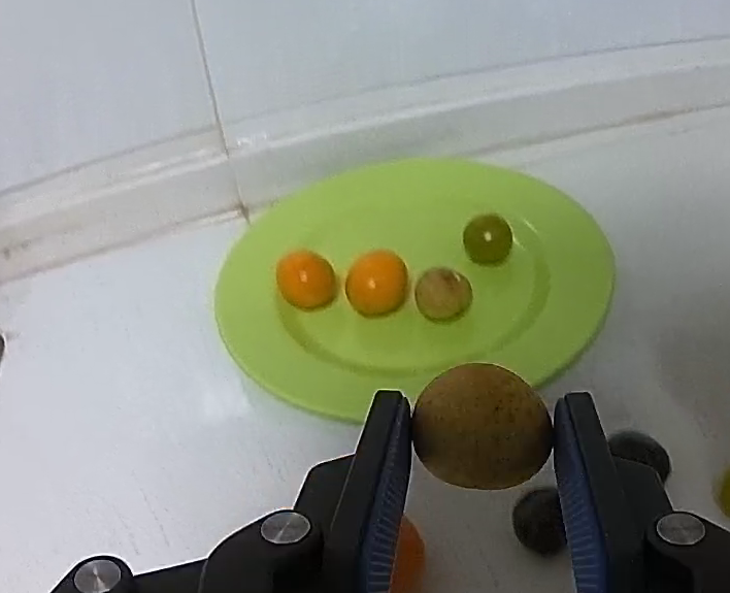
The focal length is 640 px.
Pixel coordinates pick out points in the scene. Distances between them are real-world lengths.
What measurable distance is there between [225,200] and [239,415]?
0.19 m

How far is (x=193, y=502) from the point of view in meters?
0.27

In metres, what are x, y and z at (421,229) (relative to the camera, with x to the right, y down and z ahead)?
(0.034, -0.041, 0.387)

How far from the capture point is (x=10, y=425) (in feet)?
1.04

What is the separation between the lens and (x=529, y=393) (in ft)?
0.38

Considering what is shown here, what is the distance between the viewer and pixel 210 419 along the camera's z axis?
1.000 ft

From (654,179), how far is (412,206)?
6.81 inches

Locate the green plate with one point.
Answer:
[572,314]

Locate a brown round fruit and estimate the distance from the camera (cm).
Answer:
(482, 424), 11.1 cm

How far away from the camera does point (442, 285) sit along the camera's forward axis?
1.026 feet

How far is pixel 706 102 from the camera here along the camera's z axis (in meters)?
0.47

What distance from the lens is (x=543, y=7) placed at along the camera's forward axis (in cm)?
41.2

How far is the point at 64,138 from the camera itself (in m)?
0.39

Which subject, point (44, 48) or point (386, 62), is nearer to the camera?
point (44, 48)

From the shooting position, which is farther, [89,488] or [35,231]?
[35,231]

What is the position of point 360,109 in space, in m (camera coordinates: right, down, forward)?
(-0.006, -0.130, 0.432)

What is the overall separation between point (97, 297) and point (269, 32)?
0.20 meters

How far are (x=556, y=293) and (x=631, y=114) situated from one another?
0.786ft

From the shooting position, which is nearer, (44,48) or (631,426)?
(631,426)
